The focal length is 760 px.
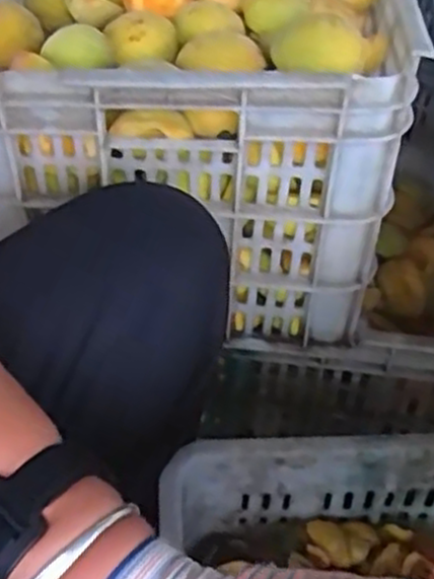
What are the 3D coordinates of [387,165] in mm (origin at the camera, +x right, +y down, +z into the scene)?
(127, -93, 566)

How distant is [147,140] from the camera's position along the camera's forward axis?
543 mm

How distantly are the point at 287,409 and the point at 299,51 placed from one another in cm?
38.6

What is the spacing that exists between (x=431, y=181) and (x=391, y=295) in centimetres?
23.8

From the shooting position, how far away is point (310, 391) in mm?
795

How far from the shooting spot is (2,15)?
603 millimetres

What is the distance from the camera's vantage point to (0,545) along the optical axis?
1.036 ft

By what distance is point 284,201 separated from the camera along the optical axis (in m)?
0.593

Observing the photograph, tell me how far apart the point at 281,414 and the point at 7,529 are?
0.519 metres

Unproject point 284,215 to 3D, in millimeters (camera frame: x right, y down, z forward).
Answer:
(52, -58, 592)

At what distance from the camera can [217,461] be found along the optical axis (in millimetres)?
626

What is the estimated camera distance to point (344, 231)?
605 mm

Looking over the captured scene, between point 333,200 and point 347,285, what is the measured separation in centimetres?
8.8

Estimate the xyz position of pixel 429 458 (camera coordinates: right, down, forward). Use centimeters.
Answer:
(17.4, 13.8, 64.0)

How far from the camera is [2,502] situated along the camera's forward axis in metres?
0.323

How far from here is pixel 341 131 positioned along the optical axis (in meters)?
0.539
